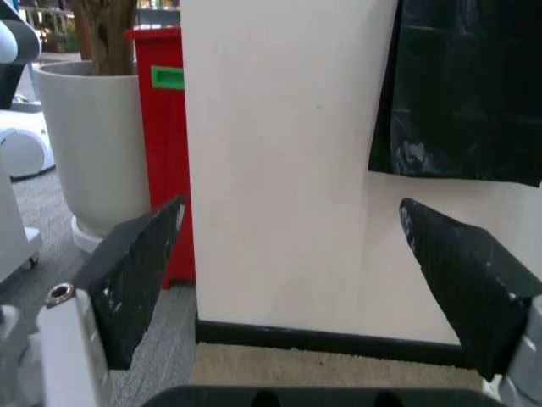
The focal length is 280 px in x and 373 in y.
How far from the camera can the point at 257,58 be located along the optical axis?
20.94 inches

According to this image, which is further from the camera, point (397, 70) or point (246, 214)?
point (246, 214)

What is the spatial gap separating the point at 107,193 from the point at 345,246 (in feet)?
2.345

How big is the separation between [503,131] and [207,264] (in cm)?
65.3

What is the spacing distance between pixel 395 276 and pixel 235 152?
1.467ft

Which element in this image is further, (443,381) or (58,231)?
(58,231)

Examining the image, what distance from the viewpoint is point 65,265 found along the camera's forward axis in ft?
3.176

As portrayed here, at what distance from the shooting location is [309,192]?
0.613 m

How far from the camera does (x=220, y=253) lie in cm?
67.7

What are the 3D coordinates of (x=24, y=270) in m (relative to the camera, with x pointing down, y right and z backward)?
(0.166, -0.846, -0.936)

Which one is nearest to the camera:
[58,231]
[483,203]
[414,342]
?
[483,203]

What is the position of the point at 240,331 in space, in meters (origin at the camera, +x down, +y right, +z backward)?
(0.254, -0.080, -0.745)

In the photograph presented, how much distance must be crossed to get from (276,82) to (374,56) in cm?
19.0

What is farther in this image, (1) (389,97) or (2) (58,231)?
(2) (58,231)

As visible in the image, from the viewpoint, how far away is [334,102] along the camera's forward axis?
0.548 m

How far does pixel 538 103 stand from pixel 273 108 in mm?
465

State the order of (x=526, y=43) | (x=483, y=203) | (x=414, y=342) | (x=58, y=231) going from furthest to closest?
(x=58, y=231) > (x=414, y=342) > (x=483, y=203) > (x=526, y=43)

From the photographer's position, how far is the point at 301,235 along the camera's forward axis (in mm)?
649

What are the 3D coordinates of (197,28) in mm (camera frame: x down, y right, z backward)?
(-256, -137, -521)

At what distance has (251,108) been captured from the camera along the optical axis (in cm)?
56.4

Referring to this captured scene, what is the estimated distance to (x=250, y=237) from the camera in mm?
659

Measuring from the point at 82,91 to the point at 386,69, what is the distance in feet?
2.494

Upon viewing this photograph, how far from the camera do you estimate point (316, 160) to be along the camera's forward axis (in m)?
0.589
